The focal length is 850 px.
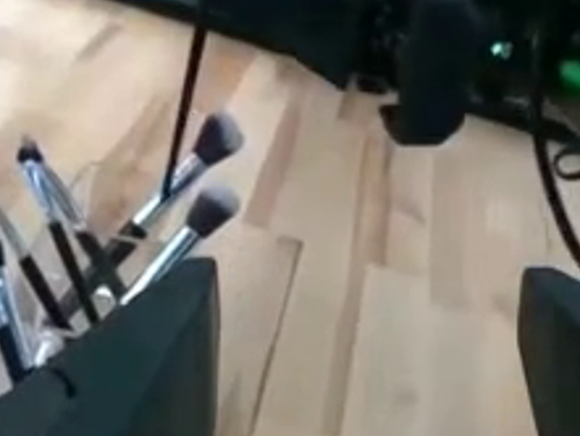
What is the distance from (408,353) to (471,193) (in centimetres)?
17.8

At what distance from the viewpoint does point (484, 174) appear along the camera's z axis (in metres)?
0.63

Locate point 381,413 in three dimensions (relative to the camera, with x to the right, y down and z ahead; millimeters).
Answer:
(46, 98, 435)

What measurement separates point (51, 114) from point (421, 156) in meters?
0.27

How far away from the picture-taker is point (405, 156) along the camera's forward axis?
0.63 meters

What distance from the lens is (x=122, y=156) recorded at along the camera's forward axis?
55.2 cm

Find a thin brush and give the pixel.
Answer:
(185, 98)

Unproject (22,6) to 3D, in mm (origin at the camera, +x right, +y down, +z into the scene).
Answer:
(-215, -170, 675)

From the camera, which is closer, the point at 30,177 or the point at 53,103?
the point at 30,177

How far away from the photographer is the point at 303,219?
1.778 feet

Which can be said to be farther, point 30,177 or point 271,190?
point 271,190

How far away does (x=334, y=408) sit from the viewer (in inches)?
17.00

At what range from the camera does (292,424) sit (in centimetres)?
41.9

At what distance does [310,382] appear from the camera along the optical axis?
442mm

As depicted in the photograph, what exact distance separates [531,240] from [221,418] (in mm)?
270

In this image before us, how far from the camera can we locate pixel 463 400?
1.493 ft

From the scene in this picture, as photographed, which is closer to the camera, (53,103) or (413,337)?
(413,337)

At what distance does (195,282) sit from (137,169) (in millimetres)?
455
